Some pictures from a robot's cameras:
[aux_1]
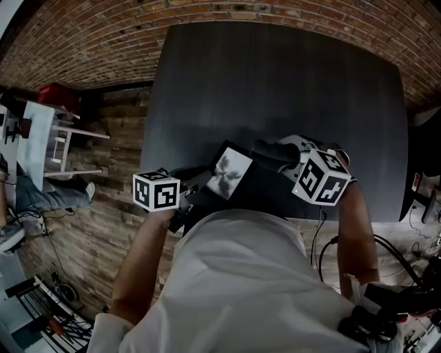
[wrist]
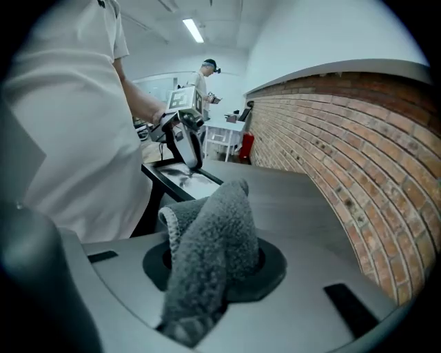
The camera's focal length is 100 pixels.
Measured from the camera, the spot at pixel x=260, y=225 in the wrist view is 31 centimetres away.
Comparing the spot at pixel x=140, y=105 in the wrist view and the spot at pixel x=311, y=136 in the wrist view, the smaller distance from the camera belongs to the spot at pixel x=140, y=105 in the wrist view.
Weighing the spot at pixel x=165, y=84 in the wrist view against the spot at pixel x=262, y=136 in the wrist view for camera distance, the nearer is the spot at pixel x=262, y=136 in the wrist view.
